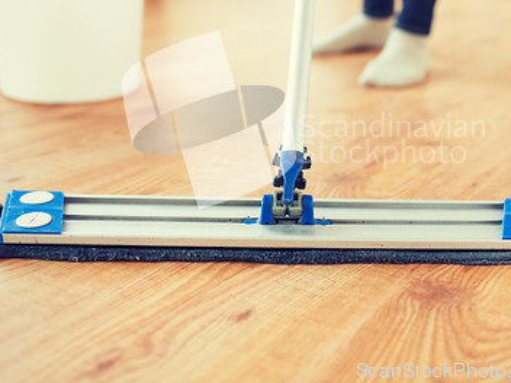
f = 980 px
Prompt: Camera-to-white sock near (354,35) range in feet? Roughly is fine. Just the number.
Response: 6

Prompt: 0.43 feet of clearance, enough for the mop swivel joint? Write 1 for yes and 0 for no.
Response: 1

Prompt: I want to know how far the microfiber mop cloth is from the camera. (in feet) Roughly is fine. Just the number.
Response: 4

